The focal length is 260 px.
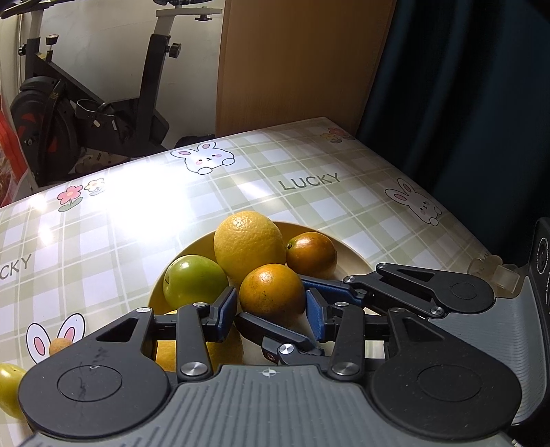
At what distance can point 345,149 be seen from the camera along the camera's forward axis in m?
0.414

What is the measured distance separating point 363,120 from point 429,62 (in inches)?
8.37

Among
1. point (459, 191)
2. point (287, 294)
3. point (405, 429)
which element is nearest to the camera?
point (405, 429)

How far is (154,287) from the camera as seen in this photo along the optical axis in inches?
6.96

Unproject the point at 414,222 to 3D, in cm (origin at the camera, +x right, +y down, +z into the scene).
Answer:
(19.8, -1.3, 31.1)

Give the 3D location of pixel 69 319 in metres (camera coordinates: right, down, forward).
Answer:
(-0.178, 0.078, 0.167)

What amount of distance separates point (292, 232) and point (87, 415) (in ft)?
0.705

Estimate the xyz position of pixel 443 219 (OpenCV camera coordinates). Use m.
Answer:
(0.268, -0.019, 0.328)

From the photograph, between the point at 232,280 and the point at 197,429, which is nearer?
the point at 197,429

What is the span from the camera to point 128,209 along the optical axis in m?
0.263

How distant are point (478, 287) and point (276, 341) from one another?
12.6 cm

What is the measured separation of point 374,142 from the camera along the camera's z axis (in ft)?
1.677

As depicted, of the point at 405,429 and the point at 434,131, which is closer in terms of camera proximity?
the point at 405,429

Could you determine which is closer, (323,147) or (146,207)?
(146,207)

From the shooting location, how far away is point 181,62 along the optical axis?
3.007ft

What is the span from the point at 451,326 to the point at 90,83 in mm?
1410

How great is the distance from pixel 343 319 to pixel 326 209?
22.4 cm

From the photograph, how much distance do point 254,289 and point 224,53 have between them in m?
0.456

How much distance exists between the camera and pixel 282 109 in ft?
1.634

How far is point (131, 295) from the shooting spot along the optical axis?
19.8 centimetres

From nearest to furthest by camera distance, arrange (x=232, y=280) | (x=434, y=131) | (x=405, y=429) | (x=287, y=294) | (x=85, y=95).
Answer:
(x=405, y=429), (x=287, y=294), (x=232, y=280), (x=434, y=131), (x=85, y=95)

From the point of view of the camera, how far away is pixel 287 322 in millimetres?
144

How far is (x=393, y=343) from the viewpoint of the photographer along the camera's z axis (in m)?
0.071
